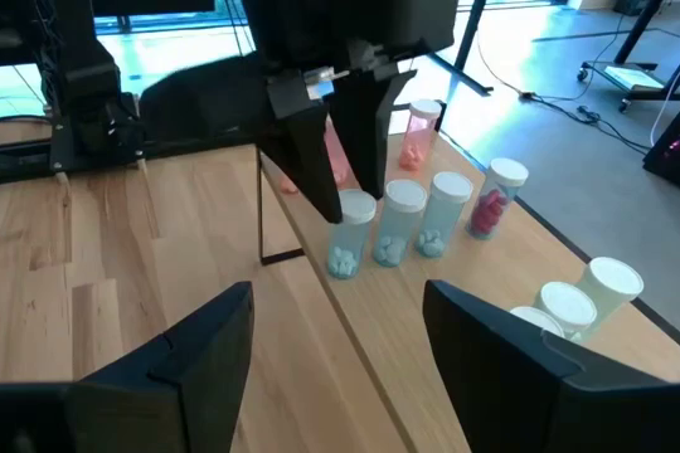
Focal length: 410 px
left shift needed to align gripper with the white round cap @ <406, 194>? Reply YES or NO.
=> NO
How far forward must the end effector still travel before its fingertips come level with the white round cap @ <406, 194>? A rough figure will do. Reply in plain English.
=> That'd be 16 centimetres.
